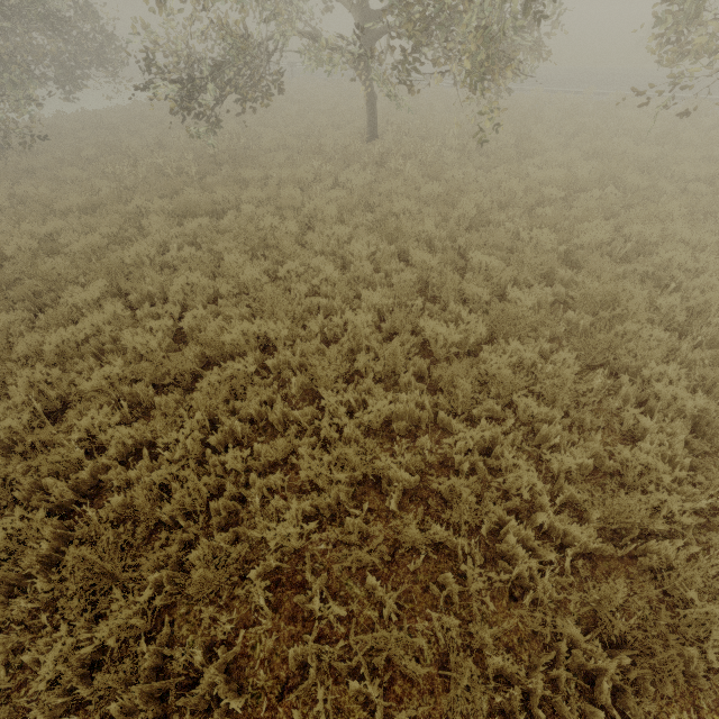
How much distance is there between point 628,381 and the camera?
15.9 ft

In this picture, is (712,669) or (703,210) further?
(703,210)

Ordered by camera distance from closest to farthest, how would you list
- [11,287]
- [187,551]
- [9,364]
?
[187,551] < [9,364] < [11,287]

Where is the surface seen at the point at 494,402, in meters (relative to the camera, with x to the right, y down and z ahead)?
(1.74, 0.56, 4.62)

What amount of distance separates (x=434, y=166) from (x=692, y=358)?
25.8 ft

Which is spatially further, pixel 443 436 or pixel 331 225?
pixel 331 225

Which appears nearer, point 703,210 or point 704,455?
point 704,455

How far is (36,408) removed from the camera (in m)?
5.02

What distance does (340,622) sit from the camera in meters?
3.35

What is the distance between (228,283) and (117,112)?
20553 millimetres

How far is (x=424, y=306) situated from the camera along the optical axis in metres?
6.68

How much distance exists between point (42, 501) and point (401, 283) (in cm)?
567

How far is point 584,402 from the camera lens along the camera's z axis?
4.92 m

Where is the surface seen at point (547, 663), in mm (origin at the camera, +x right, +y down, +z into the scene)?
(1602, 2587, 3061)

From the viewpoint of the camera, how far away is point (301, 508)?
3.86 metres

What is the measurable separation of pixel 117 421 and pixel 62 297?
146 inches

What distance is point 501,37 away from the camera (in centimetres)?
680

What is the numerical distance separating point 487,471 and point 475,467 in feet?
0.50

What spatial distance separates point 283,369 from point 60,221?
839 centimetres

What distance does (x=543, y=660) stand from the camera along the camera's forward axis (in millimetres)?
2861

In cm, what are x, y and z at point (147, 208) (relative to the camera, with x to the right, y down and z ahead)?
(-584, -417, 992)

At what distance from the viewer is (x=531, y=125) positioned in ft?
44.7

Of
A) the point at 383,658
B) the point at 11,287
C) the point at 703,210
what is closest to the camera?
the point at 383,658
